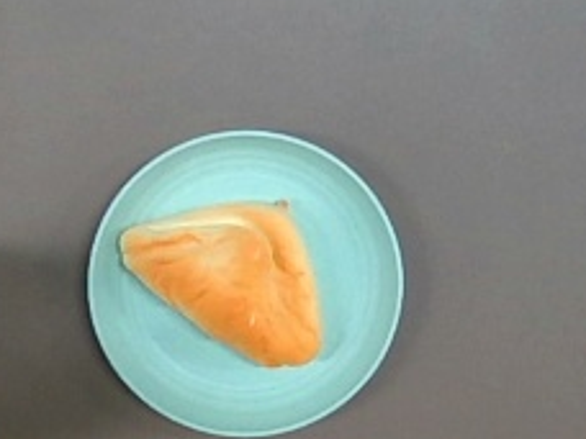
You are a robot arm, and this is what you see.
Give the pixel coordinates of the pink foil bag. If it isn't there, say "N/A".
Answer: N/A
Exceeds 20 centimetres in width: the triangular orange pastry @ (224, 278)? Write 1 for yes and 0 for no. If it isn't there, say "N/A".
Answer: 0
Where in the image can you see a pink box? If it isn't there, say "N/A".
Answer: N/A
